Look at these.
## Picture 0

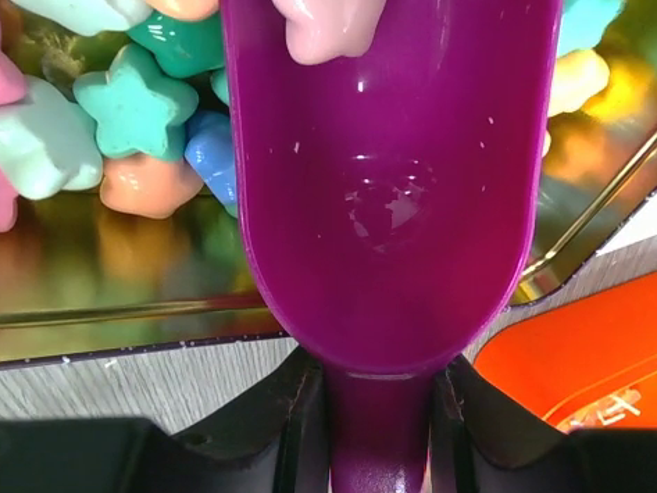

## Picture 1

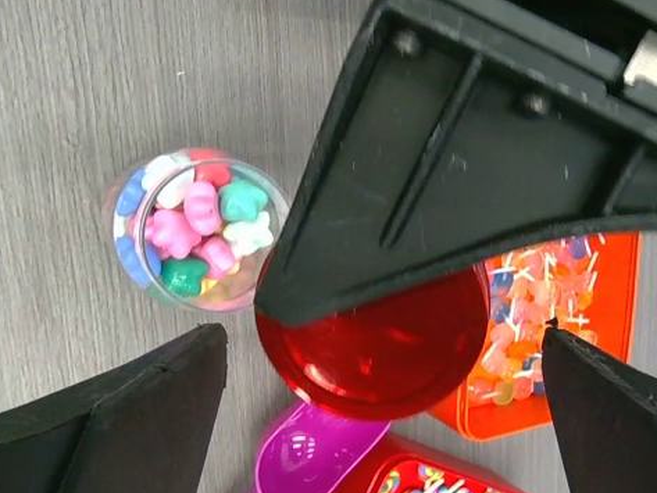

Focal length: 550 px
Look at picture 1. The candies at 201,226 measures 16 millimeters across.
